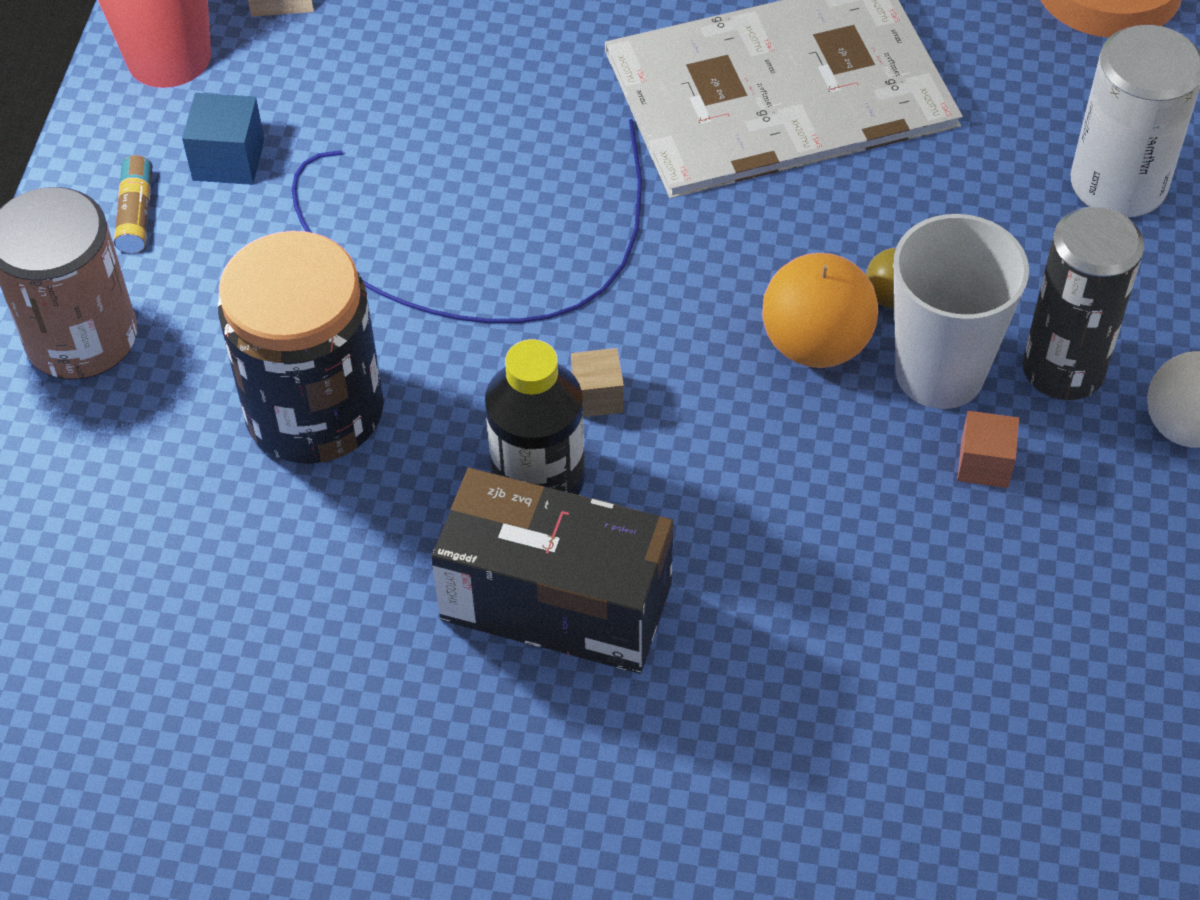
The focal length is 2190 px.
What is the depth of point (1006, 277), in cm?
134.3
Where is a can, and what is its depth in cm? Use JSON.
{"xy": [64, 283], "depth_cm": 132.8}
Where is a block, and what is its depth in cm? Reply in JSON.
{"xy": [223, 138], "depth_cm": 146.9}
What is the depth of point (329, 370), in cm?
129.4
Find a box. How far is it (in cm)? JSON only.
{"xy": [553, 569], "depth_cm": 123.8}
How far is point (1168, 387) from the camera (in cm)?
133.6
